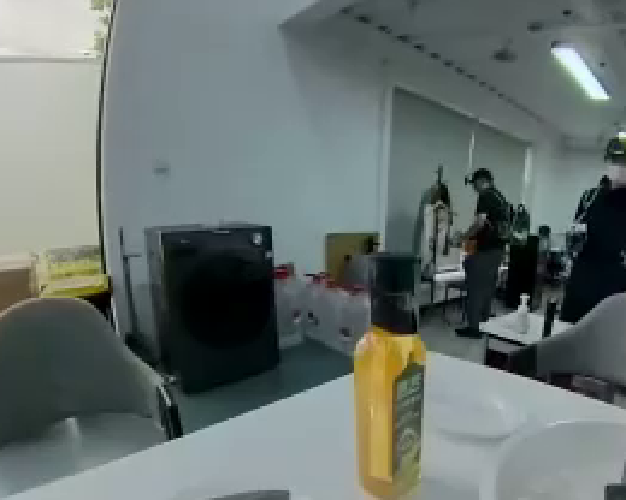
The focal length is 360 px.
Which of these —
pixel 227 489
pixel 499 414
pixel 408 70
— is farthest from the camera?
pixel 408 70

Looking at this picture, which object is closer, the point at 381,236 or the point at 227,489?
the point at 227,489

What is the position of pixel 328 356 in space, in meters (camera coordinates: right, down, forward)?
(0.092, 0.804, 2.760)

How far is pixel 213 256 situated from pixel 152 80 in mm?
1546

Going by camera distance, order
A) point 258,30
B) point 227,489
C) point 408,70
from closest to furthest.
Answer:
point 227,489 < point 258,30 < point 408,70

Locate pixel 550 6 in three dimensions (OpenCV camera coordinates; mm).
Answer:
(1660, -2073, 2312)

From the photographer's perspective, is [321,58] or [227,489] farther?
[321,58]

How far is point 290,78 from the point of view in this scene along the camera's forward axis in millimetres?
3350

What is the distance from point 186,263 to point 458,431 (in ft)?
6.571

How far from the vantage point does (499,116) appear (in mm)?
4867

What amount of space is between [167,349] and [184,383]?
23.0 centimetres

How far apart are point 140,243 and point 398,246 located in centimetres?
267.5

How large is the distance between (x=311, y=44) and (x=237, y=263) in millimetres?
2273

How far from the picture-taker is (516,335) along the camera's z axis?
1.394 metres

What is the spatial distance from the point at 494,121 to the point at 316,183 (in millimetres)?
3041

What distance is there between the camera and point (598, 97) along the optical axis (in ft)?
9.769

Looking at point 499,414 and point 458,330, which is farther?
point 458,330

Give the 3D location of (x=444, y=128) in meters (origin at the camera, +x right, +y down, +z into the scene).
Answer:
(1.552, -1.589, 4.420)

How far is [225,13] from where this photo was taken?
298.2 centimetres

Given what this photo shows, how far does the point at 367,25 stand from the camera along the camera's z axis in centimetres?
363.0

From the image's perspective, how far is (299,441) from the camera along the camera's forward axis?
37.9 centimetres

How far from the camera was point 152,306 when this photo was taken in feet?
8.456

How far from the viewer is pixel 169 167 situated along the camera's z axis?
2.956 metres
